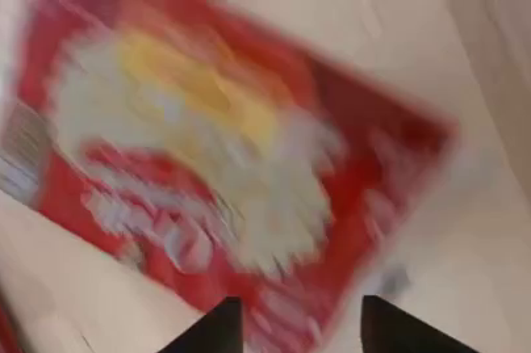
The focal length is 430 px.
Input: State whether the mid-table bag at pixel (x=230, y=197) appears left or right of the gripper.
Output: left
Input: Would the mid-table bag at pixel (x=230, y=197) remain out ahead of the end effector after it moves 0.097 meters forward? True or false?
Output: False.
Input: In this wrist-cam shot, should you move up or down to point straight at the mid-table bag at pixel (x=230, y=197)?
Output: up
